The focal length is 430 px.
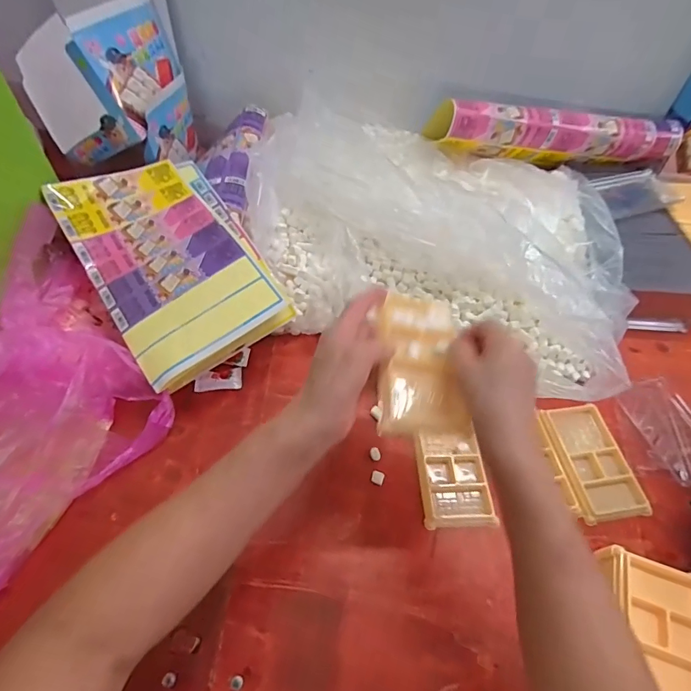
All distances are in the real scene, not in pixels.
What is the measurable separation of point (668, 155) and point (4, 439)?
101.2cm

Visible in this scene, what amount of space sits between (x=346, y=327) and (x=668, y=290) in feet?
1.855

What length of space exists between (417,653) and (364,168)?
0.550 m

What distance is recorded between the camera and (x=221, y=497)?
11.67 inches

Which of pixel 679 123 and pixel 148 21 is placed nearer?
pixel 148 21

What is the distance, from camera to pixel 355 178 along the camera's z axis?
1.932 feet

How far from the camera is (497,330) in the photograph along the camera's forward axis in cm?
34.8

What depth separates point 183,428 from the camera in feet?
1.671

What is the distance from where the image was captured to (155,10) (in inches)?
25.70

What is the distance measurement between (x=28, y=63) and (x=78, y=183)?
0.165 m

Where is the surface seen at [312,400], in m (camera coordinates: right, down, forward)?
(-0.024, 0.040, 0.317)

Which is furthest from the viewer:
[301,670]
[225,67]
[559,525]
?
[225,67]

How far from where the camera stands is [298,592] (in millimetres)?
420

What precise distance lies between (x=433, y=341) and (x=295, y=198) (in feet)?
1.118

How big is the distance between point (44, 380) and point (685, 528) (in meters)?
0.702

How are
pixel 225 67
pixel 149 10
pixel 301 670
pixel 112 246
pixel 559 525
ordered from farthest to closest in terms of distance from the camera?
pixel 225 67, pixel 149 10, pixel 112 246, pixel 301 670, pixel 559 525

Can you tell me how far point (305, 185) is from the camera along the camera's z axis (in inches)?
24.12

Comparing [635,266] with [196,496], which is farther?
[635,266]

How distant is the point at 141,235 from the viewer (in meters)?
0.585

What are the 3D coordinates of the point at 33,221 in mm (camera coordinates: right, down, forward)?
(-374, -149, 518)

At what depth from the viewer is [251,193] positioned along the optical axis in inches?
22.36

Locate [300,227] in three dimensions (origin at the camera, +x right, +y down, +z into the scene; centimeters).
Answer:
(-6.5, -17.0, 62.4)

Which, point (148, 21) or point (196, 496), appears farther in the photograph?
point (148, 21)
